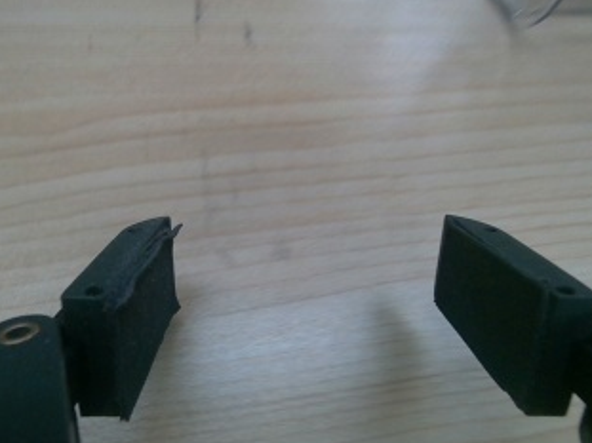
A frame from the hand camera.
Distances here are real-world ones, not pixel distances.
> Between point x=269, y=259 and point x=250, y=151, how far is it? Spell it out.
Four centimetres
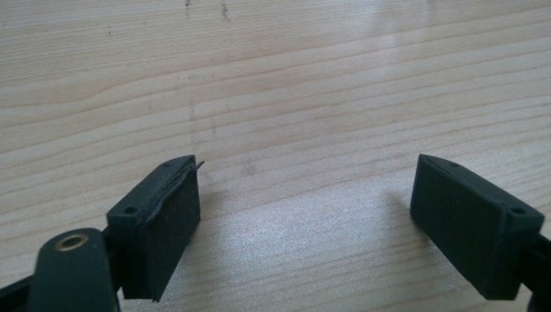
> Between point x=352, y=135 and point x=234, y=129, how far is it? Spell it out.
Five centimetres
